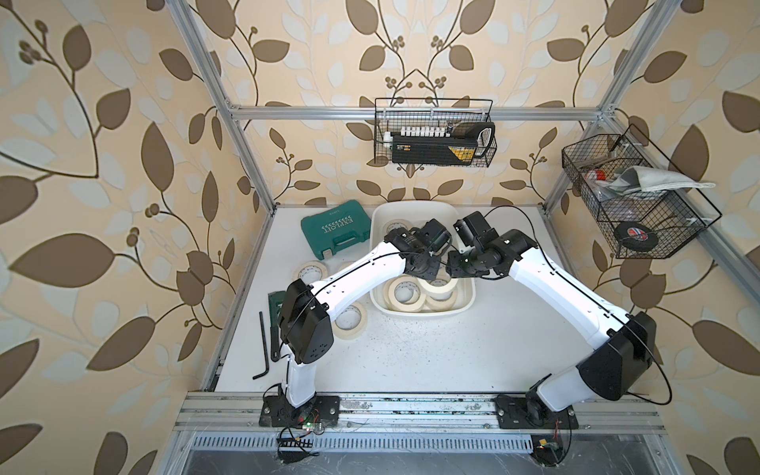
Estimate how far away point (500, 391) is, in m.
0.791
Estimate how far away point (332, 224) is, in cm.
110.4
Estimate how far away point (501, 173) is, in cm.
114.2
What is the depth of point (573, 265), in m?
1.109
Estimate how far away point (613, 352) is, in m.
0.408
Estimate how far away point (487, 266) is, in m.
0.592
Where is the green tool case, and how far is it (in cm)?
(328, 231), 108.5 cm
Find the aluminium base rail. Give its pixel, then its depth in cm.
(369, 421), 74.3 cm
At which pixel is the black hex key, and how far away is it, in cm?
(267, 366), 82.2 cm
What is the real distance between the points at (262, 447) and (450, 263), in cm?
64.2
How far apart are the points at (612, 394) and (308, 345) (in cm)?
47.5
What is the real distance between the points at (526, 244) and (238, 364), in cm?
82.9
